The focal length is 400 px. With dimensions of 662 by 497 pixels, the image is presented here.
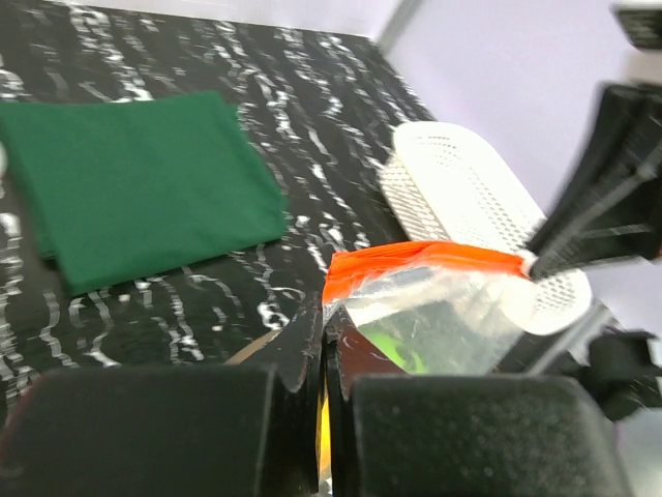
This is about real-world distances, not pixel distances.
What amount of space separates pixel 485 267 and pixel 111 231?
1.088 ft

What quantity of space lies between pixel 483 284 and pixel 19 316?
1.184 ft

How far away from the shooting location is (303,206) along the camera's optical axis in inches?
21.40

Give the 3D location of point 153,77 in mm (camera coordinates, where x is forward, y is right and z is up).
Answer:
(545, -244, 239)

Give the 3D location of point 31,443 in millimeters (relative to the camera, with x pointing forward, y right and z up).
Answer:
(31, -23, -15)

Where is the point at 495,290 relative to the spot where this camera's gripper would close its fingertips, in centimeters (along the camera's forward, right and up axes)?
(9.7, 10.2, -0.4)

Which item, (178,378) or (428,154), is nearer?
(178,378)

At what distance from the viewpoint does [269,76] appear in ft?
2.193

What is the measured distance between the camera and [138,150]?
0.447 m

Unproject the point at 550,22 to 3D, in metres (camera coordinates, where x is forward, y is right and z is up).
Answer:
(0.701, 0.384, 0.405)

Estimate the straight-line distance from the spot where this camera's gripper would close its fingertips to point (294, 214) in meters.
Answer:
0.388

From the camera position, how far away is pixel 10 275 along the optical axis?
0.341 metres

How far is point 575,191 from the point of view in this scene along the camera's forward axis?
0.820ft

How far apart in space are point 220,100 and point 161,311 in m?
0.307

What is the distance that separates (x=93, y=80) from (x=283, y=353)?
54.8 centimetres

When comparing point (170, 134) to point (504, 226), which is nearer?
point (170, 134)

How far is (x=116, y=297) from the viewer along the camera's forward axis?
0.371 metres

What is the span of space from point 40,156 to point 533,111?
2.570 feet

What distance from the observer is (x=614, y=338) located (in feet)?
1.562

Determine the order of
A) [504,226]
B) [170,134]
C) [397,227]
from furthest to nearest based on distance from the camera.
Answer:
[504,226] → [397,227] → [170,134]

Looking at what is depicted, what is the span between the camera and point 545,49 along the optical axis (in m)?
0.718

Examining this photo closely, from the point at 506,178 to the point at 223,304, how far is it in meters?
0.521

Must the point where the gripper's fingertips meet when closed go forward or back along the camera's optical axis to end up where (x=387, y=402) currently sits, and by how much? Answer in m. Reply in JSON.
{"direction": "back", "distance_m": 0.109}

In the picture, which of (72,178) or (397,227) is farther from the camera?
(397,227)

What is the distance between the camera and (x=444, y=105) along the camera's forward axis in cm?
88.5

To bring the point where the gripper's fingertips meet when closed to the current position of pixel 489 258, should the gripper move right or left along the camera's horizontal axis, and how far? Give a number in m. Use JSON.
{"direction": "right", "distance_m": 0.093}

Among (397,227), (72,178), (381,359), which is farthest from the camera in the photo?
(397,227)
